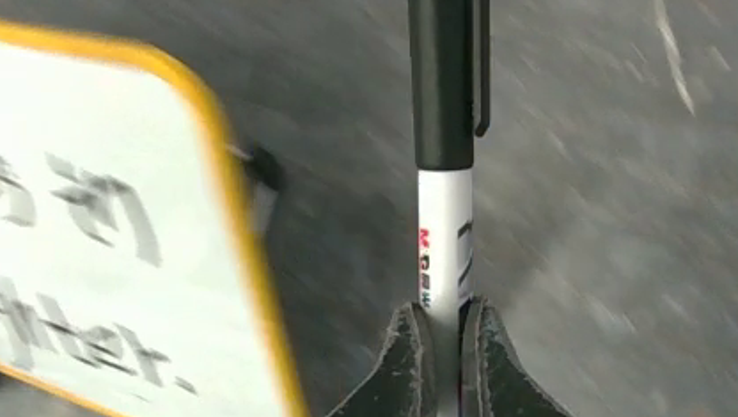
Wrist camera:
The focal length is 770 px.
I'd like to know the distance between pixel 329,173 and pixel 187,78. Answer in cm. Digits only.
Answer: 16.4
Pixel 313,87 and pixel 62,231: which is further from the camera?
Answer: pixel 313,87
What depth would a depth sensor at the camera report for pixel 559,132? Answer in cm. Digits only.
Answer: 33.4
